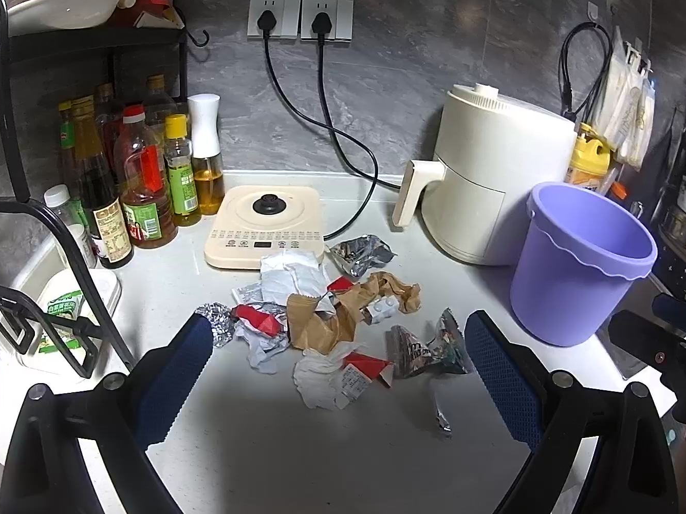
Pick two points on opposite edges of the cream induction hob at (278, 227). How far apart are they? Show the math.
Physical size ≈ 16.8 cm
Endpoints: (212, 227), (322, 227)
Apparent size = 322 - 212 = 110 px
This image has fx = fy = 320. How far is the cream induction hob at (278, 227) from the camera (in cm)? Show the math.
Distance = focal length · physical size / apparent size = 320 · 16.8 / 110 = 48.9 cm
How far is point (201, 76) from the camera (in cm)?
47.5
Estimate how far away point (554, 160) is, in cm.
36.6
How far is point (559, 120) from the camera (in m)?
0.342
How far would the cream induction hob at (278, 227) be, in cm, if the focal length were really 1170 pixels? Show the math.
Distance = focal length · physical size / apparent size = 1170 · 16.8 / 110 = 178.7 cm
